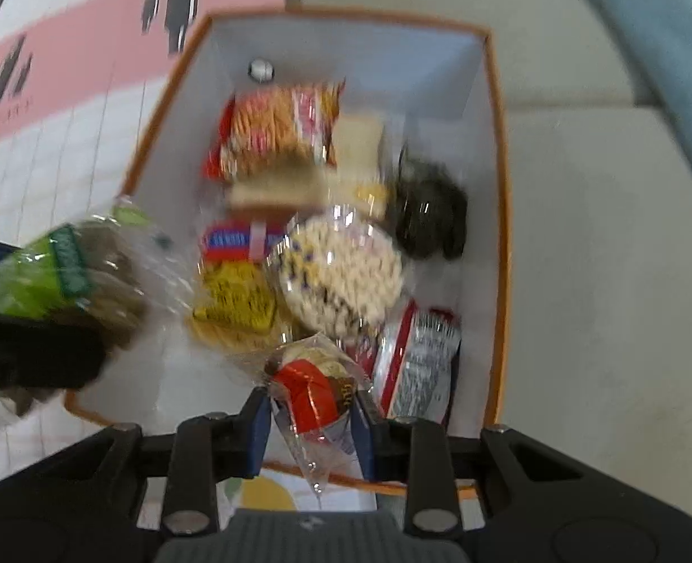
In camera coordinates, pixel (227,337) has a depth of 11.7in.
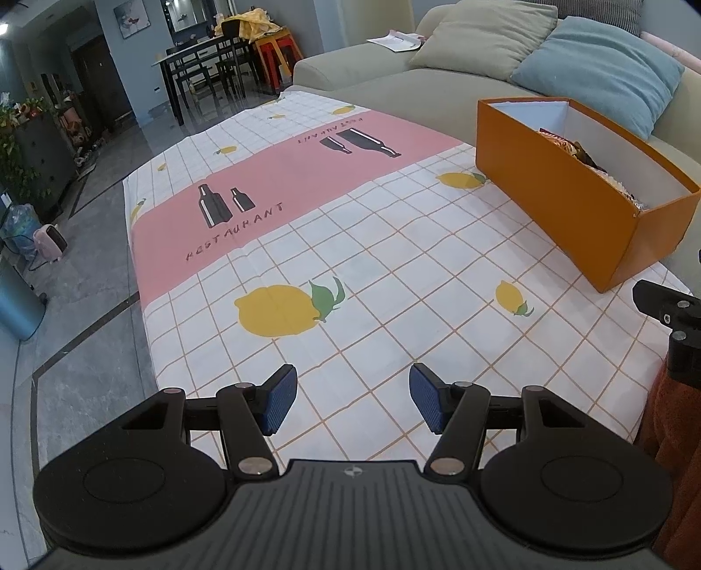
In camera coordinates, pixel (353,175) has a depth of 20.2in.
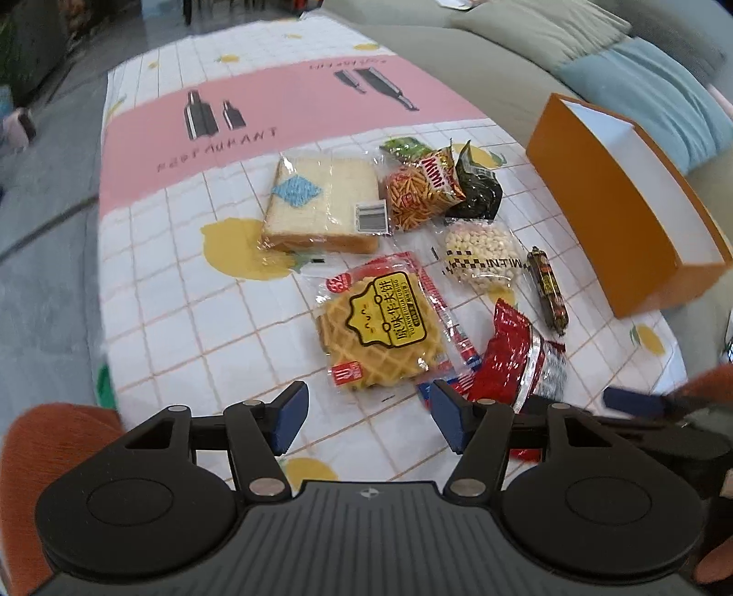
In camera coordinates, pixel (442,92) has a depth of 20.8in.
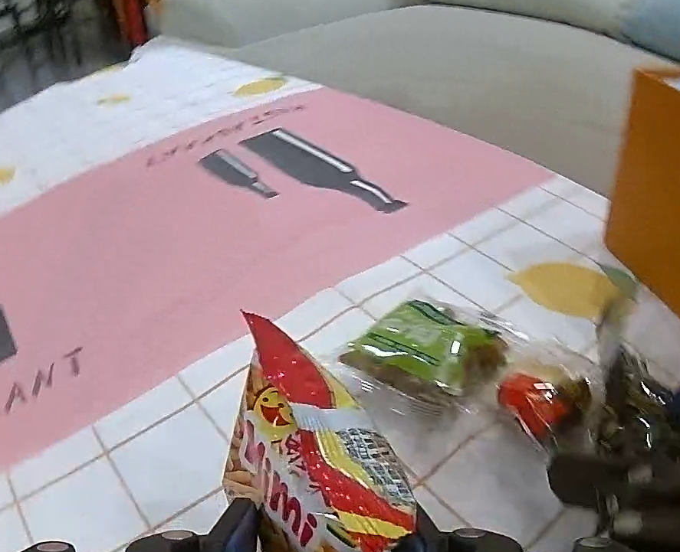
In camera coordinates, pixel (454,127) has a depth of 19.7in.
